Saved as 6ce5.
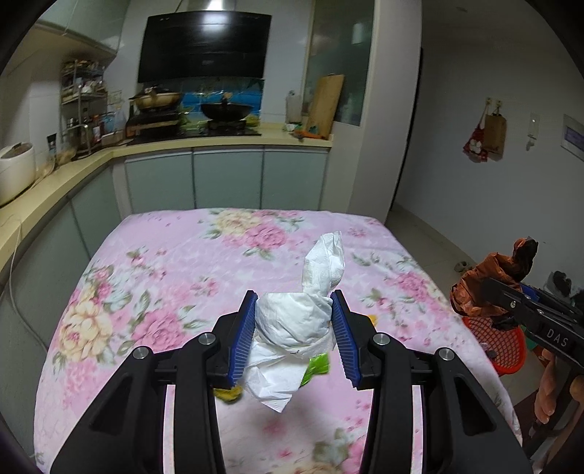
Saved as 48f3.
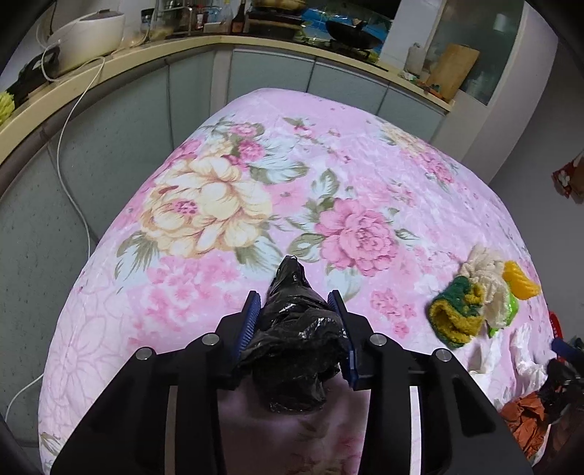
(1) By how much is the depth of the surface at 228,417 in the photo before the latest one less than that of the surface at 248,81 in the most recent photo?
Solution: 64.4cm
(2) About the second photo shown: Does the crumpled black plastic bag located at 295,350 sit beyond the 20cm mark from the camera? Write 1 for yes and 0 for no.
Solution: 0
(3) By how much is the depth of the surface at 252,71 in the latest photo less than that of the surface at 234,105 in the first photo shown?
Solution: 23.9cm
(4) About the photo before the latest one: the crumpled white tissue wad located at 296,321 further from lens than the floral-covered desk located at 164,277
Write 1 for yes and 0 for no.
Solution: 0
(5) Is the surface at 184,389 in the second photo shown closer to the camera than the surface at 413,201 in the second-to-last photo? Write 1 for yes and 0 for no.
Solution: 1
